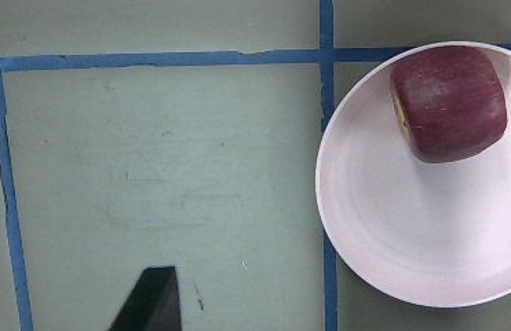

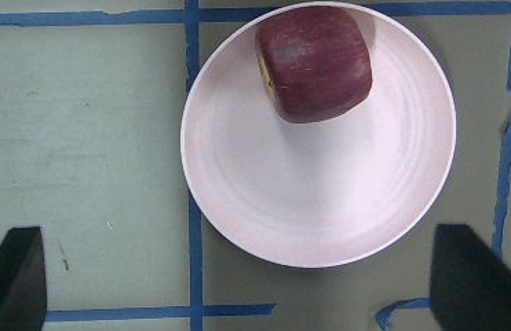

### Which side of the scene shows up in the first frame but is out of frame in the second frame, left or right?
Left.

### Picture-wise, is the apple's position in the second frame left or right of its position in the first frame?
Left.

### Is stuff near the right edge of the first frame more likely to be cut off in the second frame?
No.

